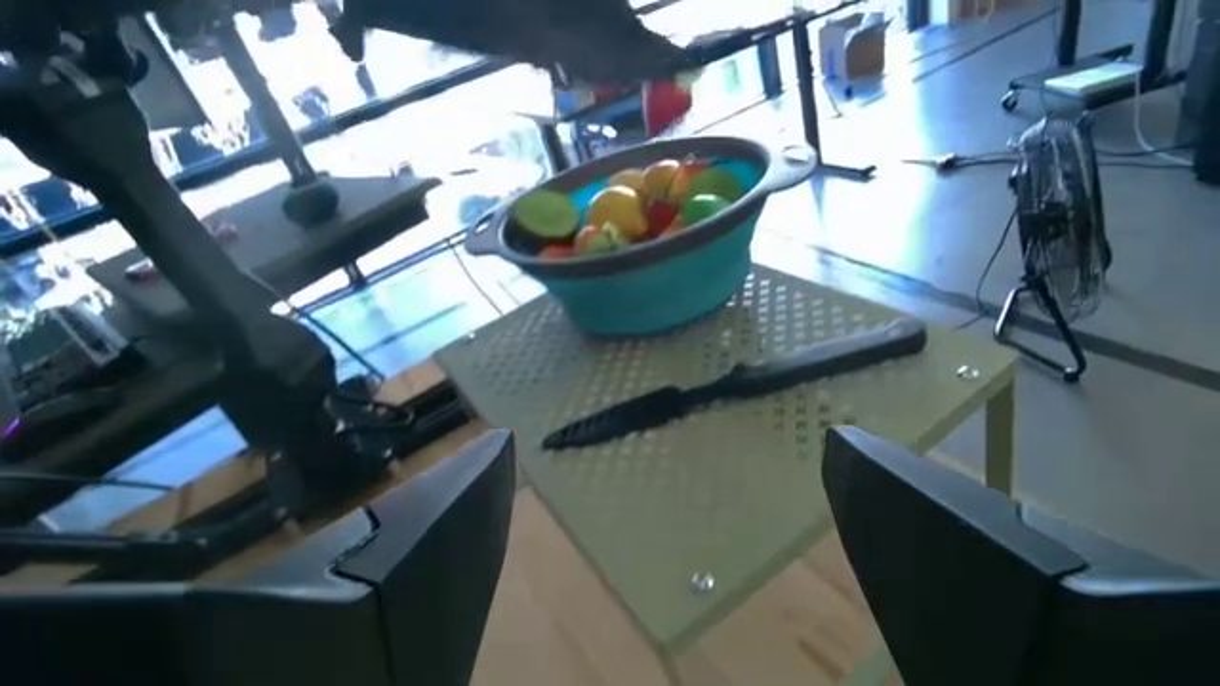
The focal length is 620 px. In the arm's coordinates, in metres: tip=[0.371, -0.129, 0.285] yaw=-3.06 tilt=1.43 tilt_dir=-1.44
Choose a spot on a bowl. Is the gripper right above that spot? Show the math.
Bowl: pixel (639, 258)
Where the gripper would land: below the image
Gap right in the image: about -0.020 m
Gap up in the image: about 0.235 m
Image right, in the arm's axes = (cos(yaw), sin(yaw)) = (cos(-3.06), sin(-3.06)) = (-0.997, -0.082)
Image up, in the arm's axes = (-sin(yaw), cos(yaw)) = (0.082, -0.997)
Move = gap right * image right + gap up * image up = -0.020 * (-0.997, -0.082) + 0.235 * (0.082, -0.997) = (0.039, -0.233) m
Goal = tip + move = (0.371, -0.129) + (0.039, -0.233) = (0.410, -0.362) m
Length of the move = sqrt(0.039^2 + (-0.233)^2) = 0.236 m
Lined up (within 0.02 m)? 0.236 >= 0.02, so no
